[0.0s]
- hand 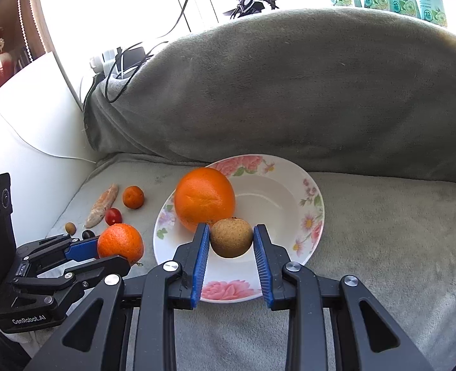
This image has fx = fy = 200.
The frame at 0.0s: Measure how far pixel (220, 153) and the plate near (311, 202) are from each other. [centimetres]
15.3 cm
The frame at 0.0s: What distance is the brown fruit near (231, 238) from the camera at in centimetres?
11.4 cm
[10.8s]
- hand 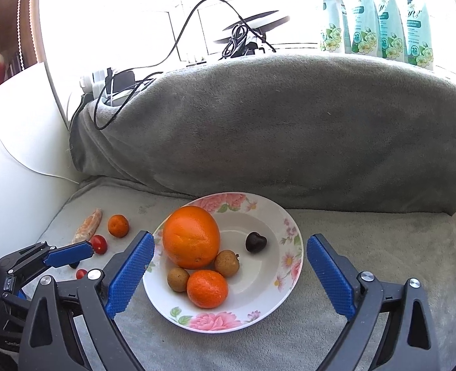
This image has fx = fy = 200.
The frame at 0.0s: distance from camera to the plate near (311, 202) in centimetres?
17.6 cm
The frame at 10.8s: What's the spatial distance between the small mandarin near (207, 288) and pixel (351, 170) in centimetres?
19.7 cm
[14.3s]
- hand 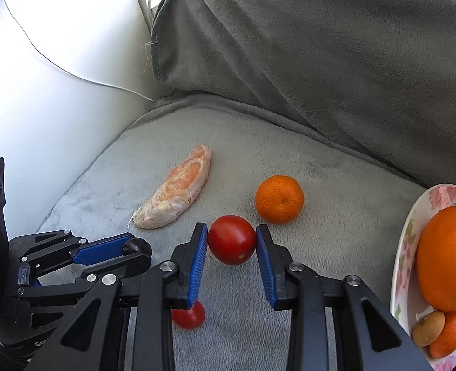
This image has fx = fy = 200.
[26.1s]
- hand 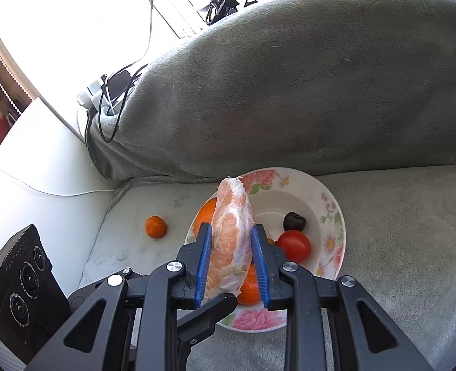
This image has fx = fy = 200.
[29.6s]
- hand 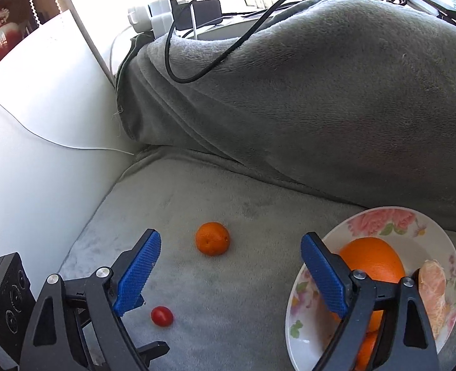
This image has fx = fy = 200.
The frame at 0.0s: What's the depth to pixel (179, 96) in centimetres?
21.7 cm
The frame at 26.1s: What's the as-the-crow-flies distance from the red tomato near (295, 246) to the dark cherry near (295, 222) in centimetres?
2.9 cm
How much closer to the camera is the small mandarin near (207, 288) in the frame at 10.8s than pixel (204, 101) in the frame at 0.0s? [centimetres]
5.2 cm
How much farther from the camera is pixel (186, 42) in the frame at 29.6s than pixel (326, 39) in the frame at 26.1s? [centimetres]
3.1 cm
